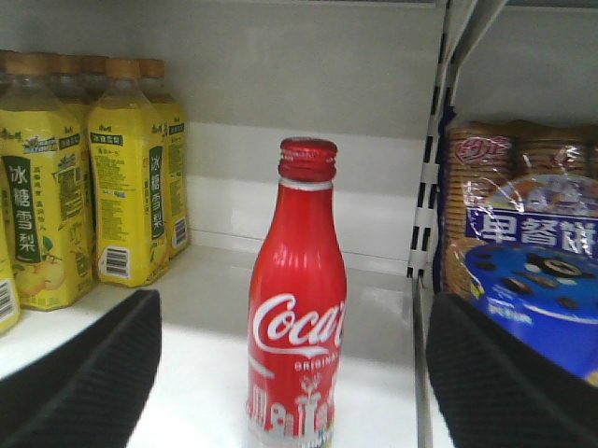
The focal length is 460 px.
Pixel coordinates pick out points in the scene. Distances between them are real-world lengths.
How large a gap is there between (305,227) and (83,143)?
0.915ft

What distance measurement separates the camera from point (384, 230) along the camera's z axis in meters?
0.51

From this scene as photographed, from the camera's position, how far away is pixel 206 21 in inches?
19.00

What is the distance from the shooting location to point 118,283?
1.457ft

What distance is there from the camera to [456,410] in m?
0.10

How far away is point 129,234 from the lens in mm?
426

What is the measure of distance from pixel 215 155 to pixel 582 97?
0.37 metres

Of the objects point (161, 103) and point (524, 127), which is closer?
point (524, 127)

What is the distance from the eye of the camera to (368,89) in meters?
0.47

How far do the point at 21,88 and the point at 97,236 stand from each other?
0.465 feet

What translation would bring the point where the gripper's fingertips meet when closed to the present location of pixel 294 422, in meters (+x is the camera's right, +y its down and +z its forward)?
(-0.003, 0.083, 0.126)

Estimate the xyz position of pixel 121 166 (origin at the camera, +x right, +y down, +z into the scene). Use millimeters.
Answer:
(-161, -40, 413)

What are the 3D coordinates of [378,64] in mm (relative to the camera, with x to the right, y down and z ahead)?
(78, -146, 457)

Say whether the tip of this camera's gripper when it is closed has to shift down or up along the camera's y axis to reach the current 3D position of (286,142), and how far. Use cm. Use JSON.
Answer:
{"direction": "up", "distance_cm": 6.2}

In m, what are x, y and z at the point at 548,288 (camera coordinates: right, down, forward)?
(0.135, 0.043, 0.252)

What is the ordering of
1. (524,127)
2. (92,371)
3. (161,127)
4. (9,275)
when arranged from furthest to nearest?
(161,127), (524,127), (9,275), (92,371)

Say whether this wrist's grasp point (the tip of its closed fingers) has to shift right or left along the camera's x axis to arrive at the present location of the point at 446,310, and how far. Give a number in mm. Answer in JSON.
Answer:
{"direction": "right", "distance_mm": 34}

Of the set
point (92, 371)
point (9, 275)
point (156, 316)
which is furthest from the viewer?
point (9, 275)

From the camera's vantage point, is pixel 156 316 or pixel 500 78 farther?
pixel 500 78

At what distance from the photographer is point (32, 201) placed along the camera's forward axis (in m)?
0.36

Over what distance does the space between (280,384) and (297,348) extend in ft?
0.08

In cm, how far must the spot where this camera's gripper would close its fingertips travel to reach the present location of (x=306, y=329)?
10.9

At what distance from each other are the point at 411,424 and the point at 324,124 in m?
0.30

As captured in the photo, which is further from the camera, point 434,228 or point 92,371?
point 434,228

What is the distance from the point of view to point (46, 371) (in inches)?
3.01

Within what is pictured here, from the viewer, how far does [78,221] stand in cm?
40.3

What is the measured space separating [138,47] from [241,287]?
288 millimetres
